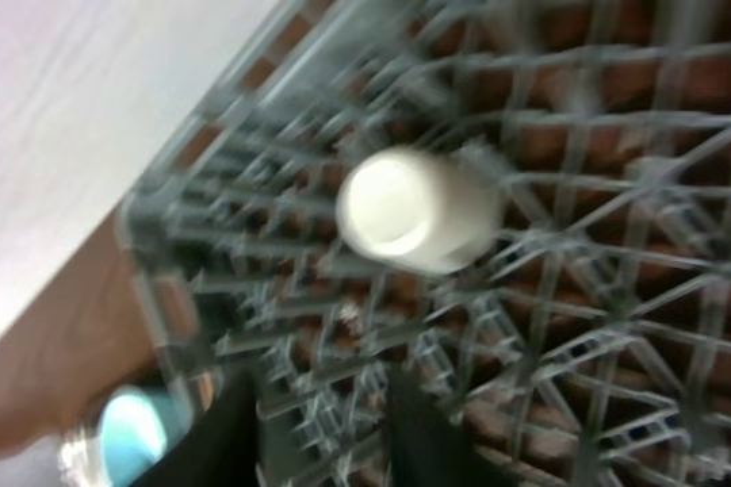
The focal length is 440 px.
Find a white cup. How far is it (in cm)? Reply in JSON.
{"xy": [420, 209], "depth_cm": 21.7}
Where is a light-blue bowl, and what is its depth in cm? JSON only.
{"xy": [146, 418], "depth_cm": 47.1}
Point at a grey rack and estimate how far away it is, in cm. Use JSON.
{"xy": [574, 344], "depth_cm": 25.6}
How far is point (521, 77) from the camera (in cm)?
28.0
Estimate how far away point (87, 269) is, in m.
0.610
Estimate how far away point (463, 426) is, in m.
0.298
